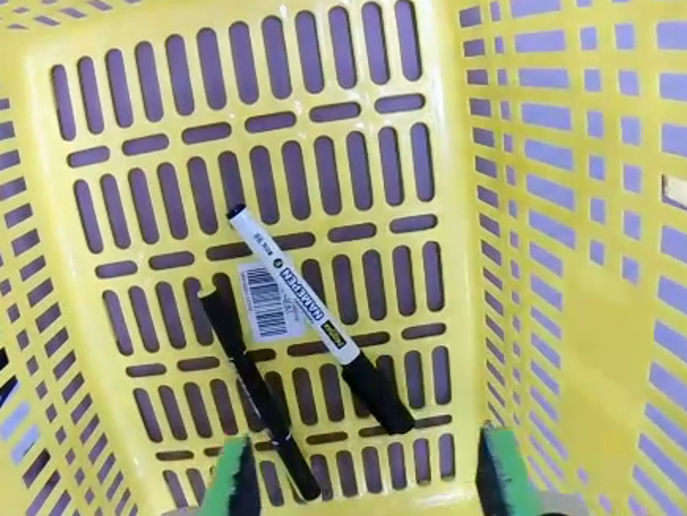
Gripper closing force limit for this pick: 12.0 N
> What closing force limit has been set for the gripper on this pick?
12.0 N
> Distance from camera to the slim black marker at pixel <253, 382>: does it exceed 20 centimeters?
Yes.
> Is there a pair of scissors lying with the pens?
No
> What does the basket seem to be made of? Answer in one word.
Plastic
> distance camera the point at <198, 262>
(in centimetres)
25.4 centimeters.
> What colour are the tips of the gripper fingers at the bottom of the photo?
Green and black
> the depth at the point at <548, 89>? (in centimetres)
16.3 centimeters.
